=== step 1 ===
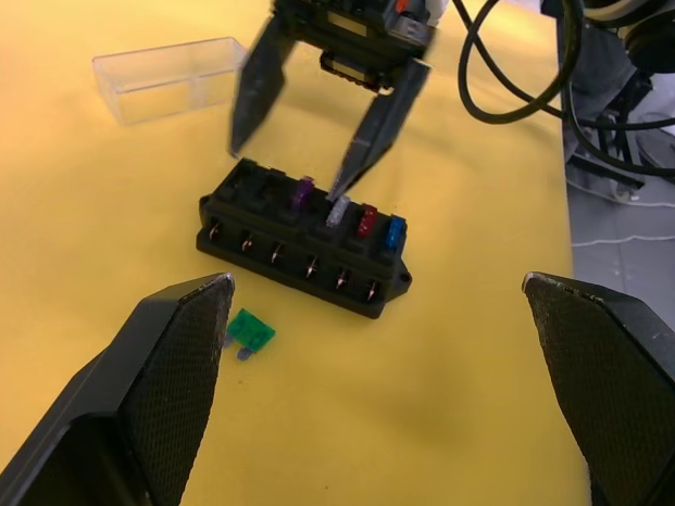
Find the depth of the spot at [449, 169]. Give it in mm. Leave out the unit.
279
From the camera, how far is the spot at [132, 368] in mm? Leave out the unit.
61
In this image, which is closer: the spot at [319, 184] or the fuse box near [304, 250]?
fuse box near [304, 250]
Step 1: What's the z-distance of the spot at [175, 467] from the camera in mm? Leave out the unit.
69
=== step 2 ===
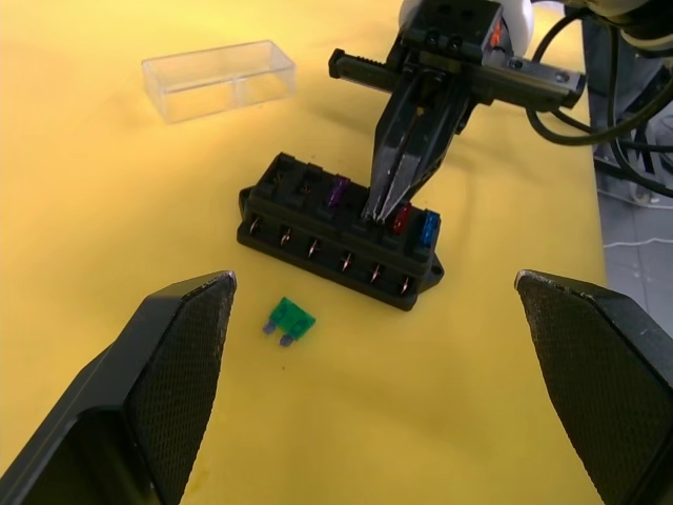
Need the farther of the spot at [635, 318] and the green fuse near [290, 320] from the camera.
green fuse near [290, 320]
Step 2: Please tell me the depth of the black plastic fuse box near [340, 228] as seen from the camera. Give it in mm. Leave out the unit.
186
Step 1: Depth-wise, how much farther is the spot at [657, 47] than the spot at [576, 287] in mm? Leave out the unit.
188
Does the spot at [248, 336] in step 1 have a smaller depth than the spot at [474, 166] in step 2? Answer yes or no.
Yes.
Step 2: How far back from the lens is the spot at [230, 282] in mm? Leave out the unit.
99
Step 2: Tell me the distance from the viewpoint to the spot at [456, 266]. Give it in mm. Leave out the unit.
222
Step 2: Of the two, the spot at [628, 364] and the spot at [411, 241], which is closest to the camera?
spot at [628, 364]
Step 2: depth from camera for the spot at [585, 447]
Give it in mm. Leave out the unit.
74
